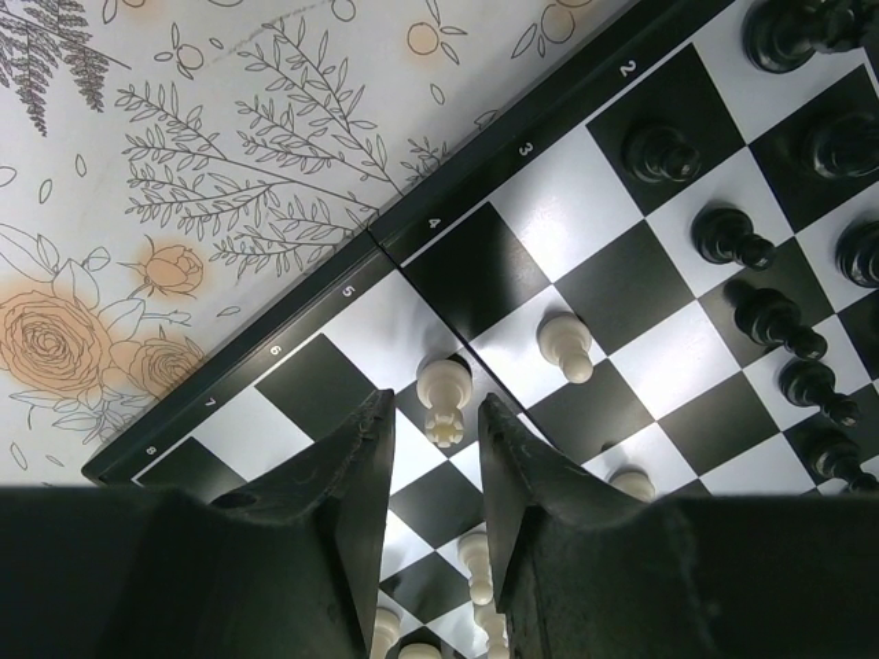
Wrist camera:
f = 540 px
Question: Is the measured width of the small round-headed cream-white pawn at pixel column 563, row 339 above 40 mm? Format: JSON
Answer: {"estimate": false}

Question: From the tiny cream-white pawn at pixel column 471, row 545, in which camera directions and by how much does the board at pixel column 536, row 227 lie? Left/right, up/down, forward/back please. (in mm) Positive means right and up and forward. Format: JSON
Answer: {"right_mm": 16, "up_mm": 109, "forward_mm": -48}

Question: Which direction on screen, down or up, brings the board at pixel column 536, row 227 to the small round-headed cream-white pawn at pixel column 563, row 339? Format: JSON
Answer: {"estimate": "down"}

